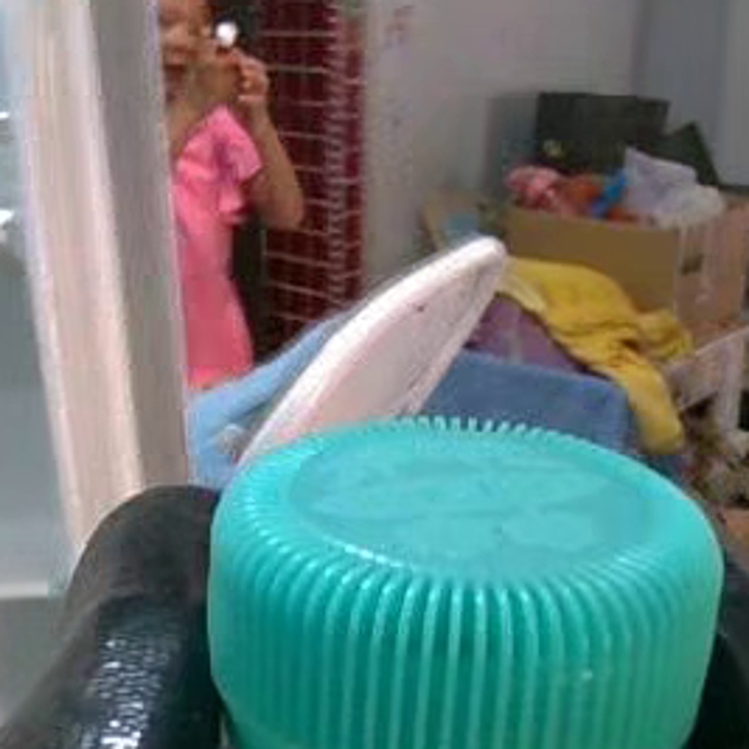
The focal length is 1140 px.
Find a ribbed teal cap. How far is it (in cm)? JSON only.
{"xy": [464, 612], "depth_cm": 6.0}
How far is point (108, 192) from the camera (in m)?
0.607
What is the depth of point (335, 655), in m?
0.062
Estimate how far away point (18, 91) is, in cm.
51.4
